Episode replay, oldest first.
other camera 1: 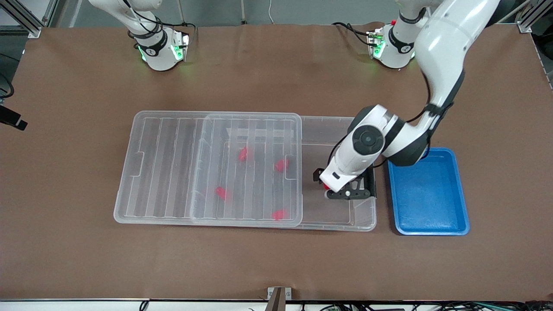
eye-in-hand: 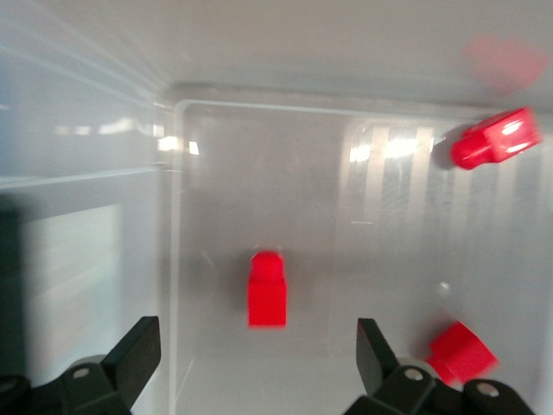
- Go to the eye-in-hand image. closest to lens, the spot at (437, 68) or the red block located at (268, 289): the spot at (437, 68)
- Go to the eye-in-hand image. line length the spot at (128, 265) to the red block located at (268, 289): 0.132 m
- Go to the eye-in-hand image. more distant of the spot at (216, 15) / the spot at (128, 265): the spot at (128, 265)
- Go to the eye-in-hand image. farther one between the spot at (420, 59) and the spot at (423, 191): the spot at (423, 191)
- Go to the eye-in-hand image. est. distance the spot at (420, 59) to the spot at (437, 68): 0.020 m
